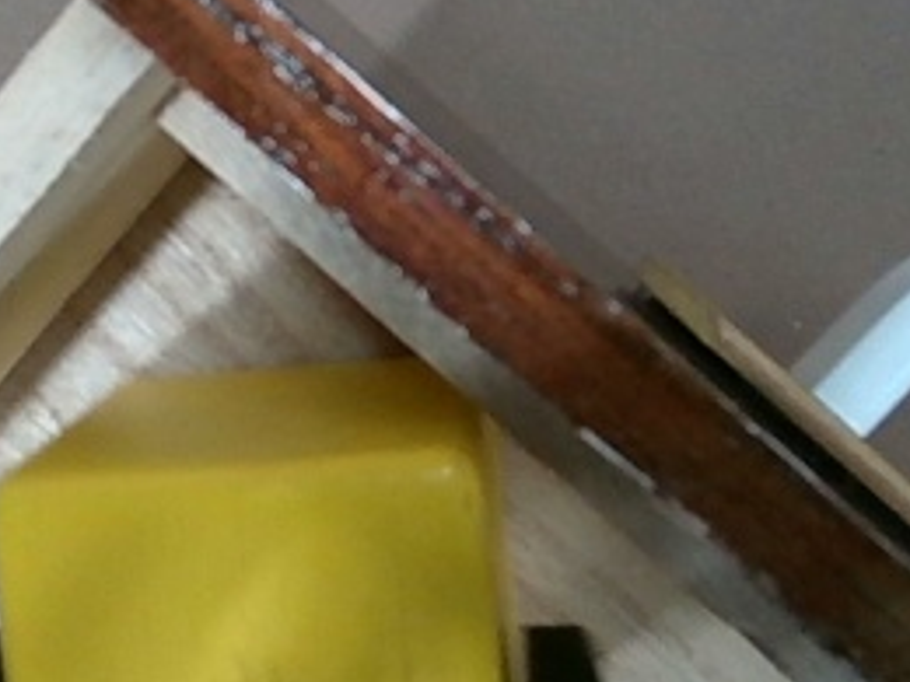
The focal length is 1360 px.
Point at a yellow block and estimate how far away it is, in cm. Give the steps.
Position in the image: (253, 589)
Endpoints: (10, 679), (502, 648)
Size in the image = √((502 - 10)² + (679 - 648)²) = 493 px
Physical size ≈ 4.7 cm
Distance = focal length · physical size / size in the image = 1360 · 4.7 / 493 = 13.0 cm
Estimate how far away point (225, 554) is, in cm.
12.7
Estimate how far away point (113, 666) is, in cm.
12.9
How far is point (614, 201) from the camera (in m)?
0.27
